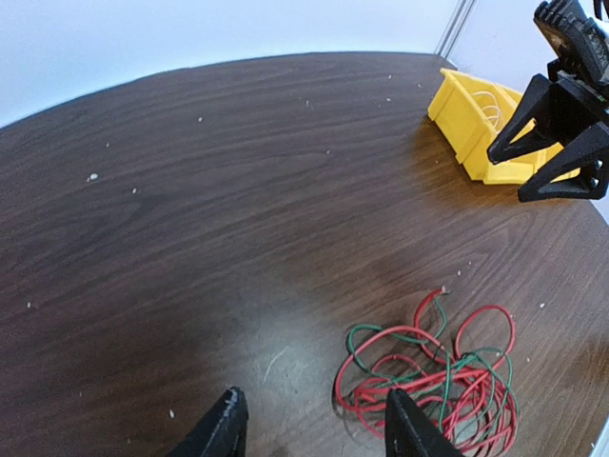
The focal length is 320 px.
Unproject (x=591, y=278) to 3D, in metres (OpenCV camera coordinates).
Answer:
(0.410, 0.059, 0.345)

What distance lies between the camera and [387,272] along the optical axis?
0.918 feet

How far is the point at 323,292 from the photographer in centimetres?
25.6

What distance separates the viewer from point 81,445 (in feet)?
0.490

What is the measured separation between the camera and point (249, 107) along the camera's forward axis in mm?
370

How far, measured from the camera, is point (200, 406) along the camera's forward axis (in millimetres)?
189

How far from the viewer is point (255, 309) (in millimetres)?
236

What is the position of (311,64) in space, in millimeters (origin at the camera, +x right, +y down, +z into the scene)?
(-2, -281, 466)

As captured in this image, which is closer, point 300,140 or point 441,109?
point 300,140

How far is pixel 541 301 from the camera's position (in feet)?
0.985

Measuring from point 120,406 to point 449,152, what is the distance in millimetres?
463

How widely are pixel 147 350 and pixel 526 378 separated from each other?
33.6 cm

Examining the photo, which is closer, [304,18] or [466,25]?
[304,18]

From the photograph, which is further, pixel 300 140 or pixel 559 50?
pixel 300 140

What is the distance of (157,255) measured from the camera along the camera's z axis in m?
0.242

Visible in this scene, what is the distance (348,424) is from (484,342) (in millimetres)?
150

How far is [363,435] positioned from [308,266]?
14.3 cm

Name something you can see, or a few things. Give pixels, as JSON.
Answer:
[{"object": "pale wire", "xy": [490, 103]}]
